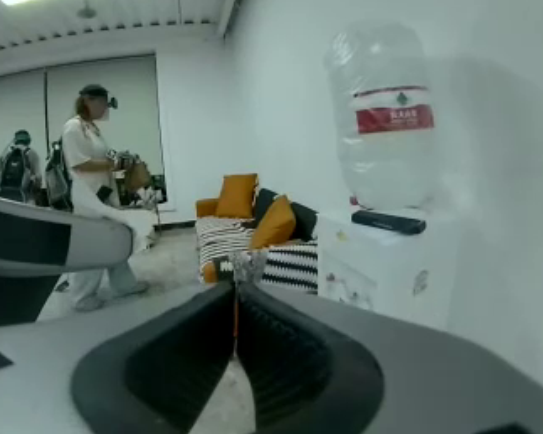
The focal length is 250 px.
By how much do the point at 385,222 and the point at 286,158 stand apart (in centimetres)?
130.2

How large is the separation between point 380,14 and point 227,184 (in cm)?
211.8

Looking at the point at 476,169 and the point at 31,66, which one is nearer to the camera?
the point at 476,169

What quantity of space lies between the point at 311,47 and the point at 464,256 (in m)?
1.18

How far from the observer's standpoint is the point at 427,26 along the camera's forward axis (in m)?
0.55

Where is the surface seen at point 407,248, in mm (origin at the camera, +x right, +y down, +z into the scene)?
(292, 74, 534)

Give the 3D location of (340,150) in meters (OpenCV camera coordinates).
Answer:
(0.190, -0.175, 0.669)

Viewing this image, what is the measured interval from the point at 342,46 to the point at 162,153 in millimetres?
3024

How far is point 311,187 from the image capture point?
4.937 feet

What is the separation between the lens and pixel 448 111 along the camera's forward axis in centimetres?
59.3

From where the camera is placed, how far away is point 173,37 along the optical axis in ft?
8.67

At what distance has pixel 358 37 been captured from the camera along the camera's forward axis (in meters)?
0.50

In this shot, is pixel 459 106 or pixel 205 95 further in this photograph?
pixel 205 95

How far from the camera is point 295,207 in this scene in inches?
66.92

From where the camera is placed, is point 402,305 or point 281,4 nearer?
point 402,305

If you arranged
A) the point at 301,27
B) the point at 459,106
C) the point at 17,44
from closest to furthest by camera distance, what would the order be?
the point at 459,106, the point at 301,27, the point at 17,44

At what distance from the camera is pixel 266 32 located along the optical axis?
1.68 m

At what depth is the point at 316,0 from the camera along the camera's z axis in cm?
99.2

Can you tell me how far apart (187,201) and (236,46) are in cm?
207.8

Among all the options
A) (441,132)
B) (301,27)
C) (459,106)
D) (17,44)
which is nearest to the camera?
(459,106)

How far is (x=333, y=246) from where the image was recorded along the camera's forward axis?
0.71m

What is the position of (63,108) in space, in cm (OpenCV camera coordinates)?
(-289.8, -138.5, 262.2)

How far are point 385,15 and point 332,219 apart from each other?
715mm
